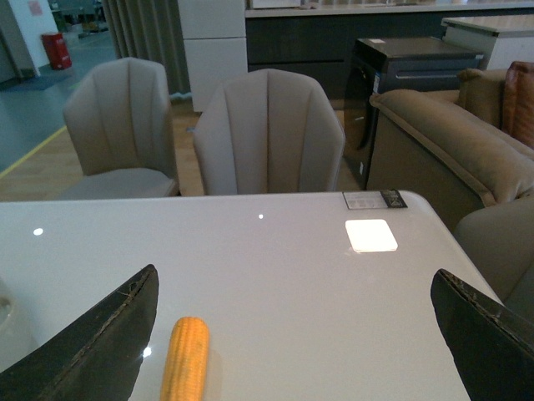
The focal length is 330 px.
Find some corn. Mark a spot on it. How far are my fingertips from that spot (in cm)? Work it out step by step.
Where the fingertips would meet: pixel (293, 279), depth: about 10.0 cm
Corn: pixel (184, 375), depth: about 37.0 cm
Forward = object depth - fingertip depth = 37.0 - 10.0 = 27.0 cm
Right of the fingertips: about -10.0 cm
Down from the fingertips: about 16.9 cm
Total distance = sqrt(forward^2 + right^2 + down^2) = sqrt(27.0^2 + (-10.0)^2 + 16.9^2) = 33.4 cm
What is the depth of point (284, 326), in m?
0.502
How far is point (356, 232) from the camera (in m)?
0.699
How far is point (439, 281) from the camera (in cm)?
9.7
